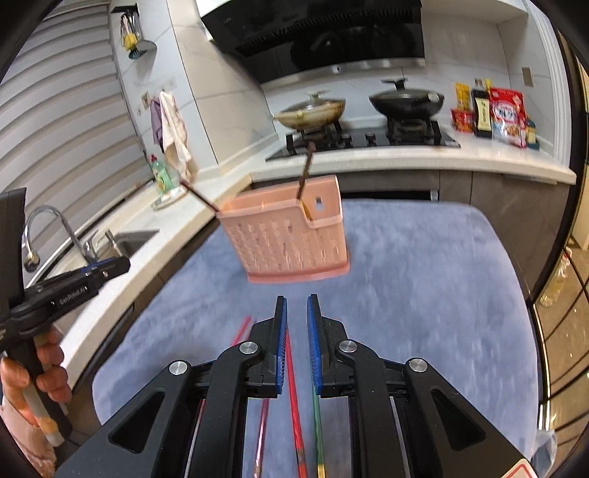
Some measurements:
[request] From this vantage point, how far off is point (x=451, y=274)?
[reply] Approximately 11.9 in.
[request] Along the viewing direction, how far away is point (x=375, y=141)?
[reply] I'd say 29.6 in.
[request] What's the range from the camera to point (x=295, y=423)?
[reply] Looks like 7.9 in.
[request] What's the camera depth reading for point (x=365, y=221)?
[reply] Close to 18.8 in.
[request] Tell which is farther away: point (x=300, y=366) or point (x=461, y=152).
[reply] Point (x=461, y=152) sits farther back.
[request] Work out how far point (x=451, y=327) is from the camera's viewpoint.
[reply] Point (x=451, y=327) sits about 9.3 in away.
